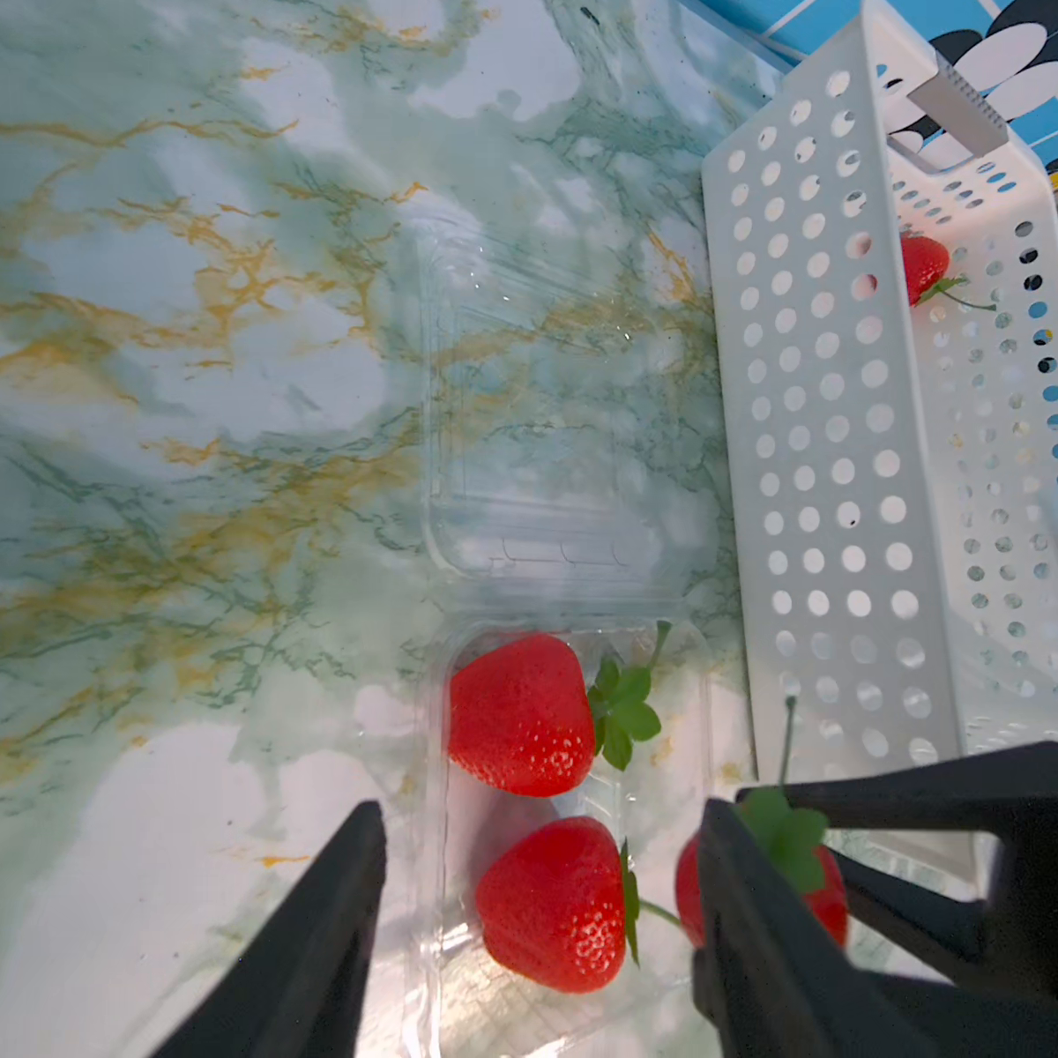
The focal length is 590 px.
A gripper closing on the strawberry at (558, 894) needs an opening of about 44 mm.
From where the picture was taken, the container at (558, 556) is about 205 mm away.
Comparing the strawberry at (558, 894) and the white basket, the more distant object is the white basket.
